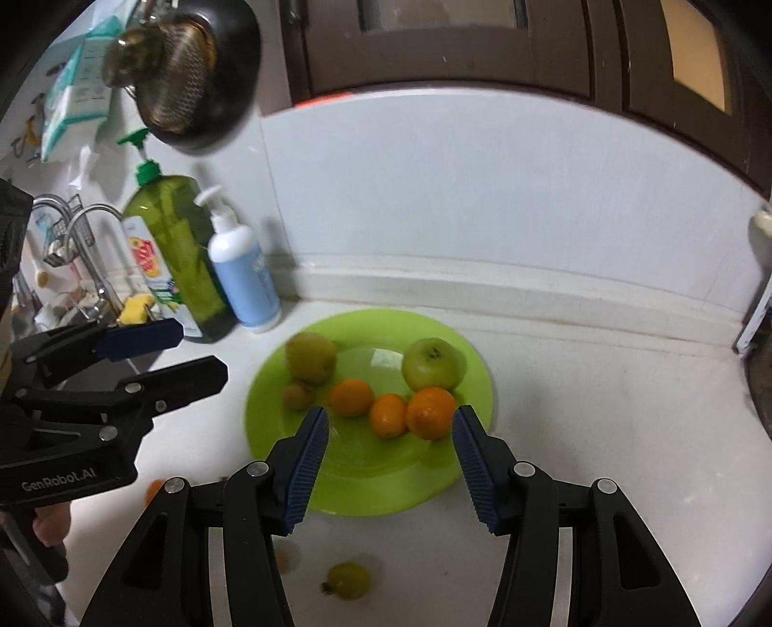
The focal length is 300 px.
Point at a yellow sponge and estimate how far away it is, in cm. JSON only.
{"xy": [135, 314], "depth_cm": 42.4}
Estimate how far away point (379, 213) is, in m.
0.306
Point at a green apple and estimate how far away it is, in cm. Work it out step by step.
Pixel: (430, 362)
Edge pixels: (401, 365), (460, 363)
Size in the image = sqrt((460 - 401)**2 + (365 - 363)**2) = 59 px
Real size ~ 4.8 cm
Distance = focal length * real size / size in the image = 300 * 4.8 / 59 = 24.4 cm
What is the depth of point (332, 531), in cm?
18.0
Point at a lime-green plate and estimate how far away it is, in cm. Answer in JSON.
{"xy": [368, 475], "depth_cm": 20.5}
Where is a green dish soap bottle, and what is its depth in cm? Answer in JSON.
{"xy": [170, 231], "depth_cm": 24.5}
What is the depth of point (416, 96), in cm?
21.0
